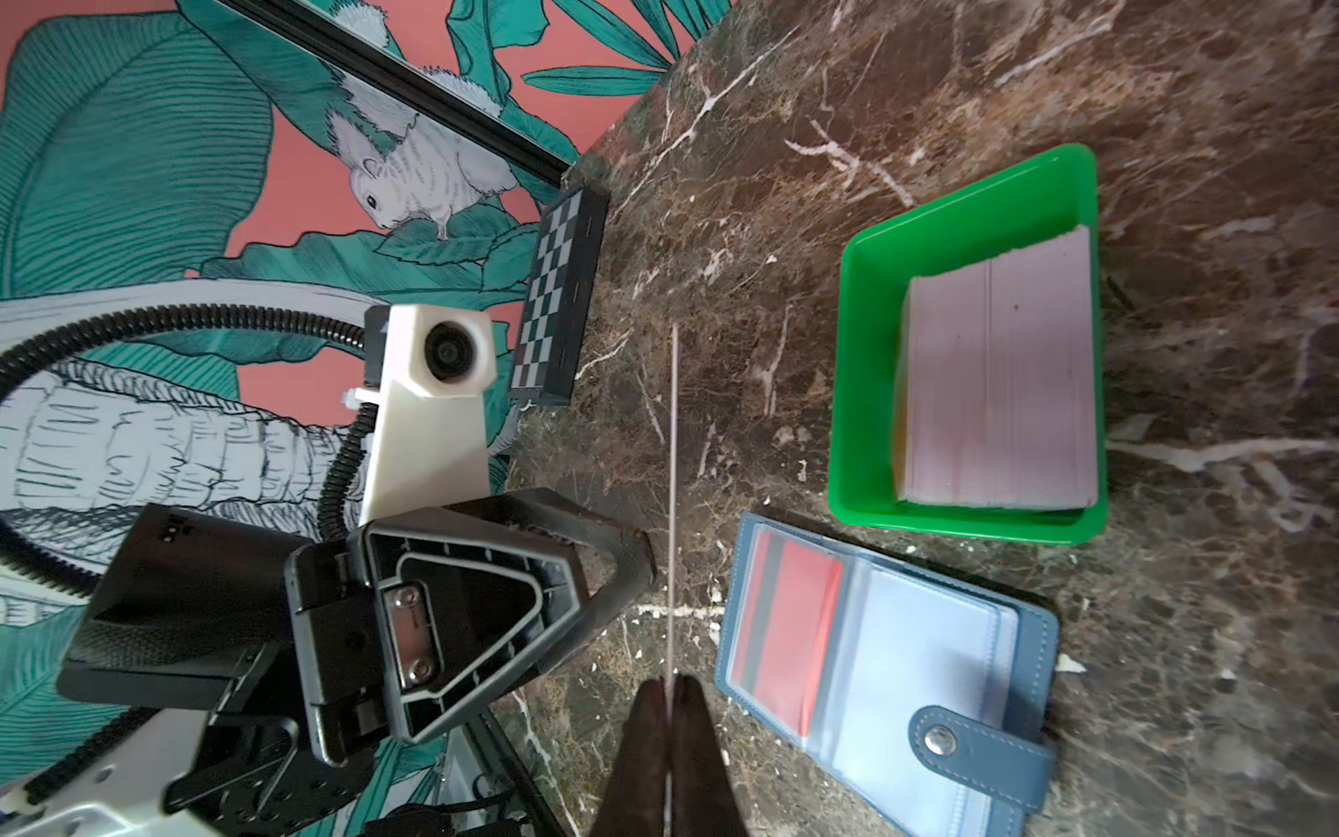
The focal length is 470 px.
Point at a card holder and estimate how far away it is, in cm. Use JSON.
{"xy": [935, 653], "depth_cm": 20.2}
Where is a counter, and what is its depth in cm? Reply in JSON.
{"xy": [724, 217], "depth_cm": 38.9}
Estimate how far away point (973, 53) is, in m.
0.245
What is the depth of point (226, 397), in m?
0.540
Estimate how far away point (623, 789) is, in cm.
6.5
